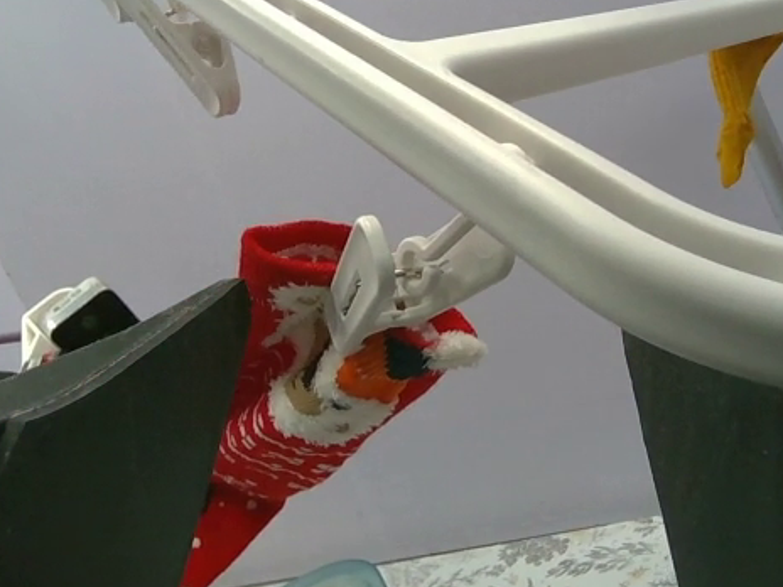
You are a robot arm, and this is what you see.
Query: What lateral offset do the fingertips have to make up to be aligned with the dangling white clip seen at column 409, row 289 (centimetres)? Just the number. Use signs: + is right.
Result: -0.5
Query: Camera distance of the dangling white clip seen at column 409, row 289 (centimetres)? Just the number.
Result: 15.2
